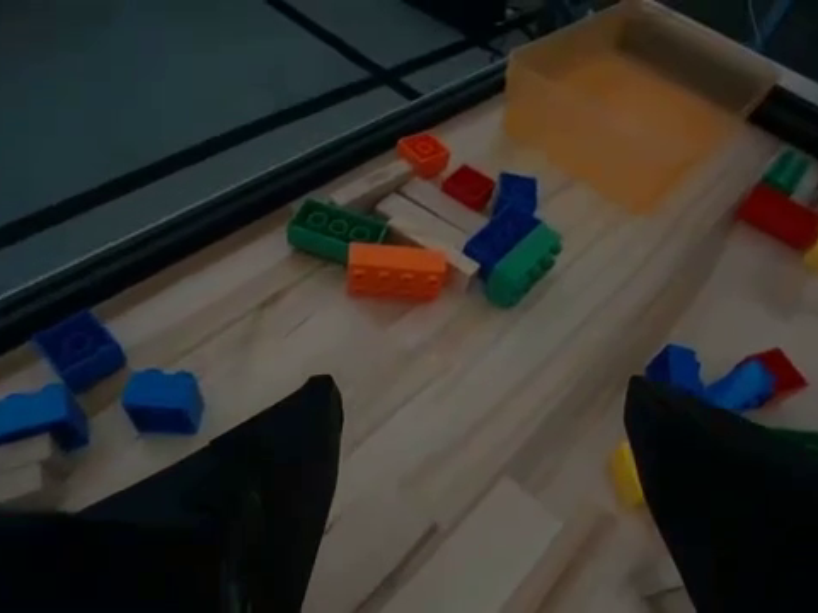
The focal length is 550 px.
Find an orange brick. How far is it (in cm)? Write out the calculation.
Pixel: (421, 147)
Edges: (408, 136), (442, 171)
Apparent size = sqrt((442 - 408)^2 + (171 - 136)^2) = 49 px
Physical size ≈ 4.2 cm
Depth = focal length * physical size / apparent size = 550 * 4.2 / 49 = 47.1 cm
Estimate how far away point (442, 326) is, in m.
0.378
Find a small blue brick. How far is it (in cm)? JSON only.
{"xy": [162, 401], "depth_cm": 27.9}
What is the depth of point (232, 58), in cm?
200.3
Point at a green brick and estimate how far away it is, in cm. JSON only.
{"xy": [326, 227], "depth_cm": 38.8}
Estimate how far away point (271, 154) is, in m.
1.722
